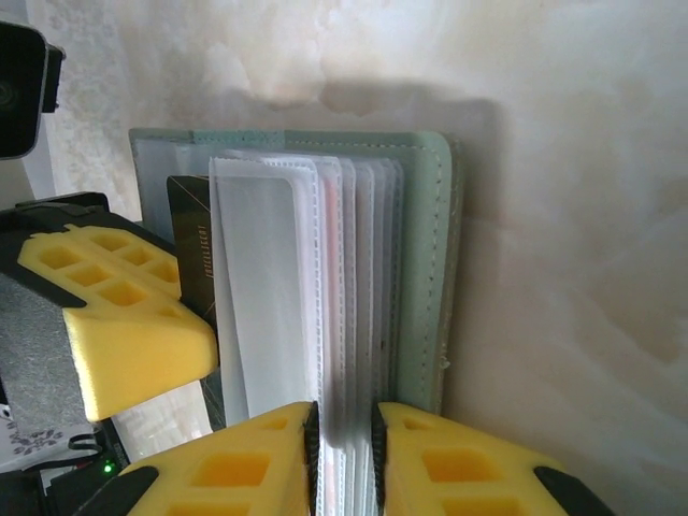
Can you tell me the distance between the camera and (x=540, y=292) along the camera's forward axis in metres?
0.070

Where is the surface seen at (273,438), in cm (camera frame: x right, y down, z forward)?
(-1.2, 3.0, 7.3)

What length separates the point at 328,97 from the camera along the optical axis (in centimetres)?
10.1

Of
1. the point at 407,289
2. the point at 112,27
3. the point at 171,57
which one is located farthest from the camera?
the point at 112,27

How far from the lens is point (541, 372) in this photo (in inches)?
2.85

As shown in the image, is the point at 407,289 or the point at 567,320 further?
the point at 407,289

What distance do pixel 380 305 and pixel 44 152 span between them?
0.606 metres

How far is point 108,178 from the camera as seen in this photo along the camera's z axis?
0.936ft

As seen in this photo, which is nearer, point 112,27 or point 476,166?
point 476,166

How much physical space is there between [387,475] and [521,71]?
0.071 metres

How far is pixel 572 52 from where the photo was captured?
2.35 inches

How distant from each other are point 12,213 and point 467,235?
146mm

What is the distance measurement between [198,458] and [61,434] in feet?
1.826

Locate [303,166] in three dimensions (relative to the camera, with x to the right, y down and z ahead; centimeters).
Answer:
(-0.8, -1.9, 8.3)

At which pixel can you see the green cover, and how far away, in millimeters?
[428, 270], 83 millimeters

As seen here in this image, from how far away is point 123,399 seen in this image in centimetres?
11.6

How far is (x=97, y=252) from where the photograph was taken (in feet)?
0.432

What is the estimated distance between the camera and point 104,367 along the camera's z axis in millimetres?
111
